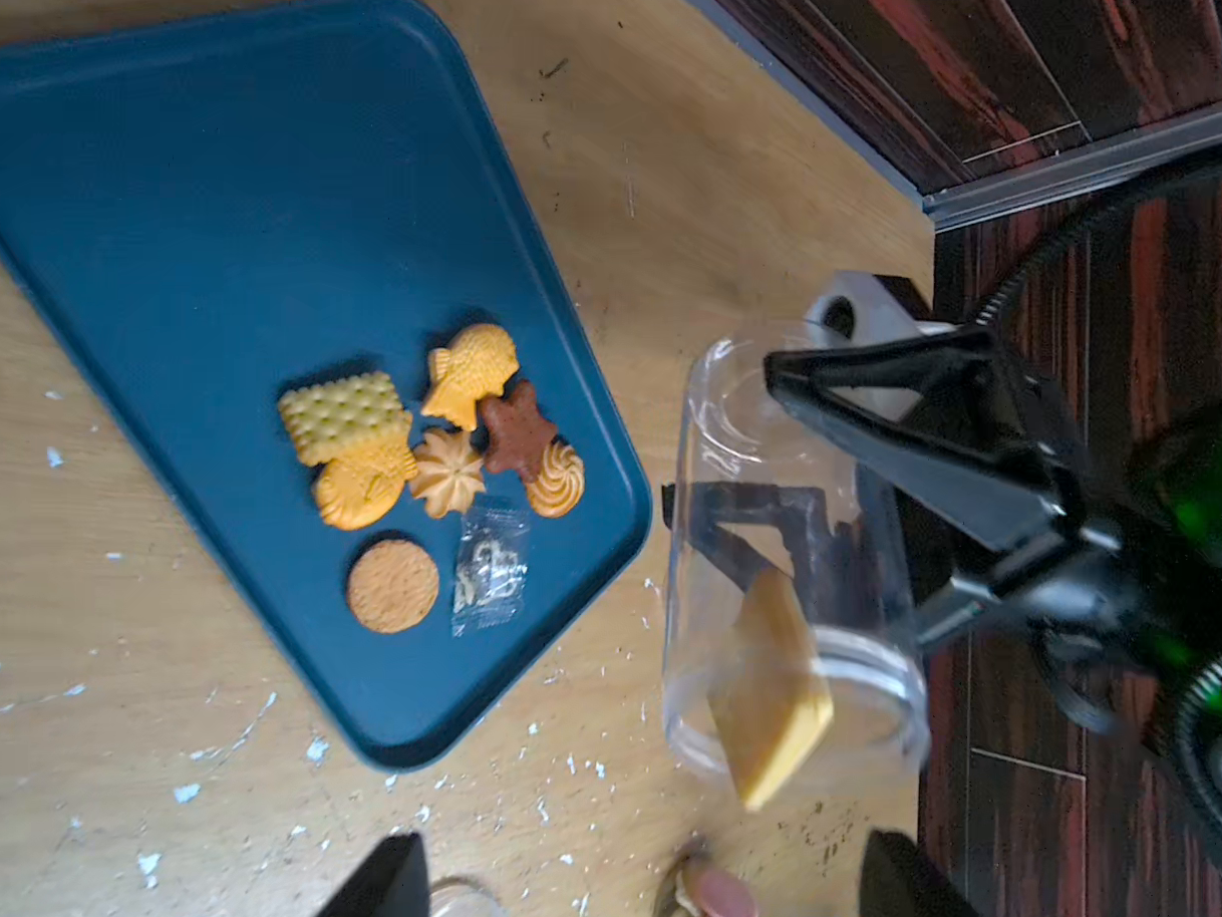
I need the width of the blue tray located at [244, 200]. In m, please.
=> Around 0.224 meters, I'd say.
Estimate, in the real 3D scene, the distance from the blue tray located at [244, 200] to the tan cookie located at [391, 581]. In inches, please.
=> Roughly 6.7 inches.
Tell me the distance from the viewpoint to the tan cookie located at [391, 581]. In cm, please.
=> It's 32.3 centimeters away.
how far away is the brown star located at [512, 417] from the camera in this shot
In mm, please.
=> It's about 359 millimeters away.
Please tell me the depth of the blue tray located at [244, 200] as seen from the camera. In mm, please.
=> 288 millimeters from the camera.
